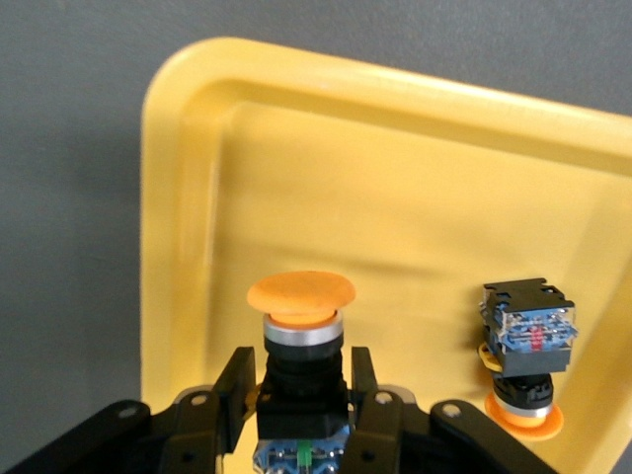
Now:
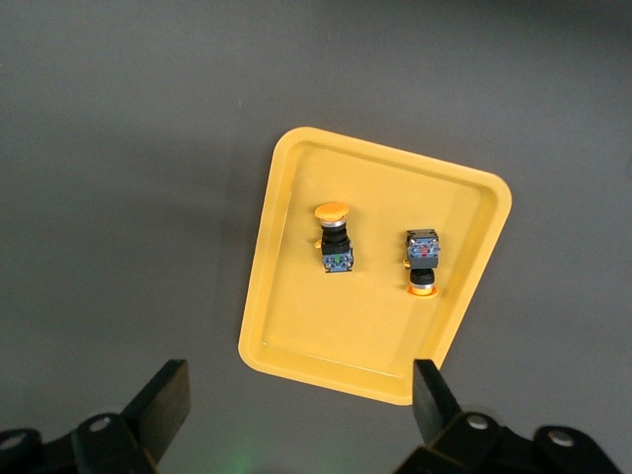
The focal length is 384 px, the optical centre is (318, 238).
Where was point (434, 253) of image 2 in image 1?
[562, 341]
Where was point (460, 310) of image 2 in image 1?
[612, 452]
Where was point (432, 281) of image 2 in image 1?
[549, 399]
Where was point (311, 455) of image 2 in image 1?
out of view
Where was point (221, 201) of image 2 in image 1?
[64, 248]
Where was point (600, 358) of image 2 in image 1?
out of view
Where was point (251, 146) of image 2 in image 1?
[106, 114]
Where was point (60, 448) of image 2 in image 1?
on the gripper
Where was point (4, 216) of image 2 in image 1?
out of view
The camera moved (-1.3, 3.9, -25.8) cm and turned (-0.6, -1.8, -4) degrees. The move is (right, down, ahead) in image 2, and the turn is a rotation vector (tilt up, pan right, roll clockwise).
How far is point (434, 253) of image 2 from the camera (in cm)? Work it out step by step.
In image 1: (562, 341)
Lens distortion: small
Corrected for the turn = (562, 341) rotated by (0.6, 1.8, 4) degrees = (571, 356)
Parallax in x = 571 - 434 = 137 px
Pixels from centre = 571 - 318 = 253 px
Depth = (focal length · move right - pixels from centre · move ahead) / parallax = (384 · (-1.3) - 253 · (-25.8)) / 137 = (-499.2 - (-6527.4)) / 137 = 6028.2 / 137 = 44.0 cm
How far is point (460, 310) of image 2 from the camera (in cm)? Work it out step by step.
In image 1: (612, 452)
Lens distortion: small
Corrected for the turn = (612, 452) rotated by (0.6, 1.8, 4) degrees = (614, 473)
Parallax in y = 473 - 310 = 163 px
Pixels from centre = 473 - 238 = 235 px
Depth = (focal length · move down - pixels from centre · move ahead) / parallax = (384 · 3.9 - 235 · (-25.8)) / 163 = (1497.6 - (-6063)) / 163 = 7560.6 / 163 = 46.4 cm
